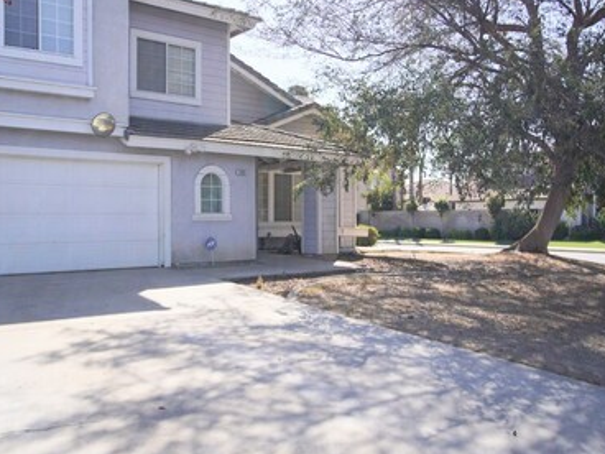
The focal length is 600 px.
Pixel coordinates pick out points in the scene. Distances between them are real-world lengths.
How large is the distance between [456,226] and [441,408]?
3518 cm

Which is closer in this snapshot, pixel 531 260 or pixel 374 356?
pixel 374 356

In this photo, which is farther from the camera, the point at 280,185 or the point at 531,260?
the point at 280,185

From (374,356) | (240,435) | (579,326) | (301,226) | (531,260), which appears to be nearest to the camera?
(240,435)

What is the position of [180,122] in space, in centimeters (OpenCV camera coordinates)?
(-297, -251, 1431)

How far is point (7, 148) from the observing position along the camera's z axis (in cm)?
1100

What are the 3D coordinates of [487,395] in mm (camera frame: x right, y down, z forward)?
(1580, 1454, 5320)

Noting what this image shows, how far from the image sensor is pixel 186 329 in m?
7.28

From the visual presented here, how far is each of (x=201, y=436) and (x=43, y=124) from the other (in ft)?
29.7

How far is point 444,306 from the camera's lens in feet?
31.1

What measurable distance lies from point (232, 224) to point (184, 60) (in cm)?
422

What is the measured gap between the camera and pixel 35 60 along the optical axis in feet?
36.8

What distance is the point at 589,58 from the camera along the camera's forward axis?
9823 mm

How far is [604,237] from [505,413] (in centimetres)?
3117

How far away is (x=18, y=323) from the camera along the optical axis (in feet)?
23.9

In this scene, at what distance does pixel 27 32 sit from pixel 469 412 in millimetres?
10560

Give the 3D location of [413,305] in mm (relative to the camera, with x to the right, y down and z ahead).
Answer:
(1707, 1219, 9526)

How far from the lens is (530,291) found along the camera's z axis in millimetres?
11126

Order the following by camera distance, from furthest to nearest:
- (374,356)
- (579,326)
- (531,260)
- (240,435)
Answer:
(531,260)
(579,326)
(374,356)
(240,435)

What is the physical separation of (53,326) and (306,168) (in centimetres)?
796

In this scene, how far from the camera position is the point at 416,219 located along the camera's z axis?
41.0m

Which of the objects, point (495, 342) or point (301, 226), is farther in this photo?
point (301, 226)

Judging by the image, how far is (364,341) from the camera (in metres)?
7.13
